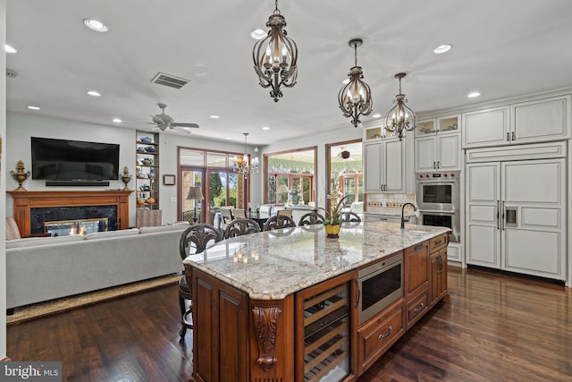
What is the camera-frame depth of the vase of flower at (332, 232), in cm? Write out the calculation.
Edge pixels: (324, 229), (340, 229)
Real size parallel to the image plane ≈ 15.0 cm
Size in pixels = 340 - 324 = 16 px
Focal length ≈ 270 px
Distance from the camera = focal length * real size / size in pixels = 270 * 15.0 / 16 = 253.1 cm
